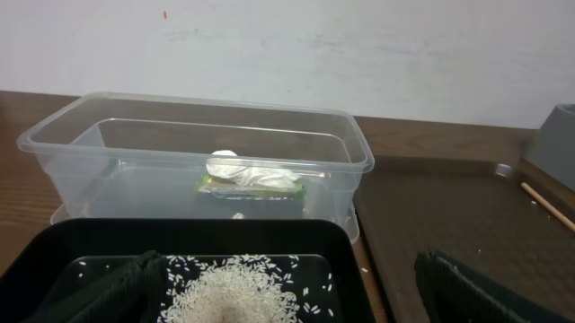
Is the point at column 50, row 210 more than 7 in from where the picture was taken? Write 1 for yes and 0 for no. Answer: 1
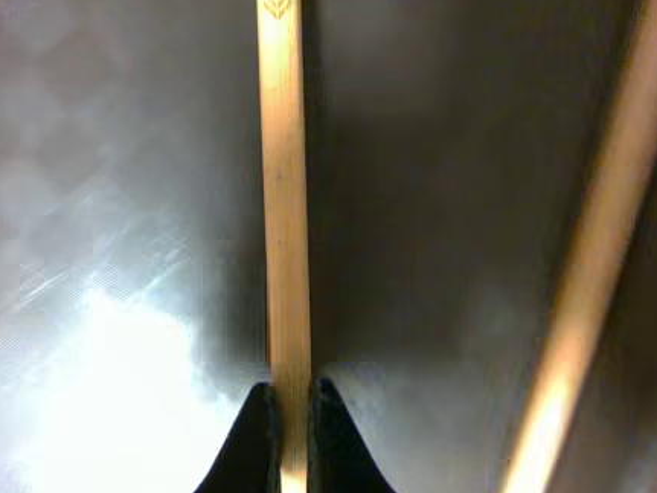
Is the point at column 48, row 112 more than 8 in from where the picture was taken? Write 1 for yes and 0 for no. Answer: 0
